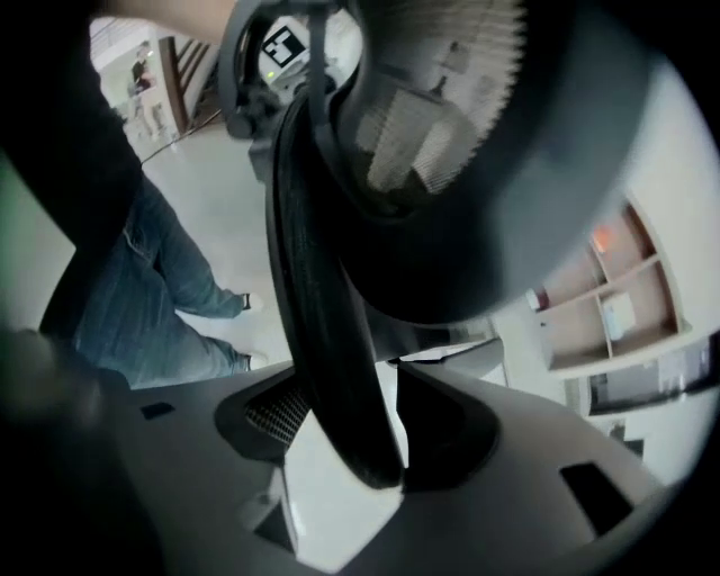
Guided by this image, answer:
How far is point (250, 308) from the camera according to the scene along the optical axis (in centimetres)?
94.8

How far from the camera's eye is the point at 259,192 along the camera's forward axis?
1113 mm
